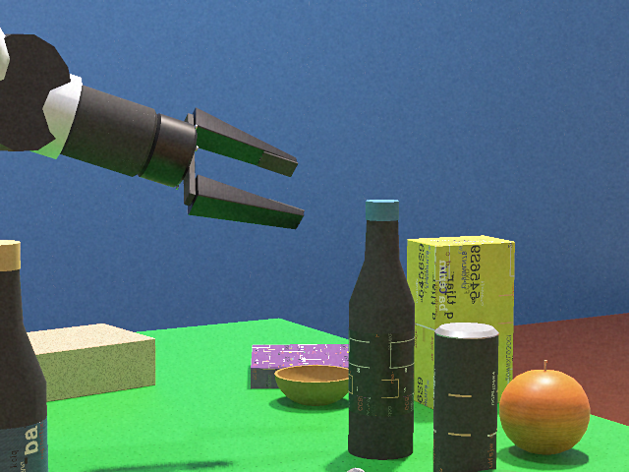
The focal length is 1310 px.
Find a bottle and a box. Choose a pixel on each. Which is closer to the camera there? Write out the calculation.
Bottle: pixel (381, 344), depth ≈ 116.8 cm
Box: pixel (93, 360), depth ≈ 142.7 cm
Comparison: 116.8 < 142.7
Answer: bottle
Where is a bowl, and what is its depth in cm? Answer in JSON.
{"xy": [313, 389], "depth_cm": 135.7}
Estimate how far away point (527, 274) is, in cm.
572.7
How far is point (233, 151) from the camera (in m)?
1.225
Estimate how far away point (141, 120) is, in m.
1.135
